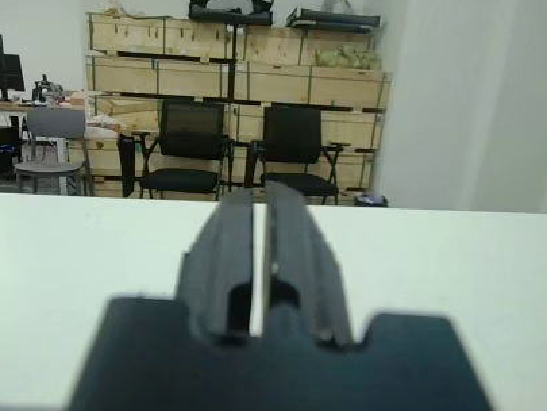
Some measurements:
[request] Checking: how far is the spot at pixel [308, 50] from my camera right now in feet?
[reply] approximately 9.6ft
[request] Checking: how far is the spot at pixel [481, 15] from my camera right now in feet?
[reply] approximately 8.2ft
[request] Checking: how far is the spot at pixel [50, 323] from my camera right now in feet?
[reply] approximately 1.0ft
[request] Checking: how far is the spot at pixel [282, 6] from my camera right now in feet?
[reply] approximately 10.2ft
[request] Checking: how far is the spot at pixel [349, 223] from my camera right now in feet?
[reply] approximately 2.0ft
[request] Checking: how far is the spot at pixel [354, 30] from my camera right now in feet?
[reply] approximately 9.6ft
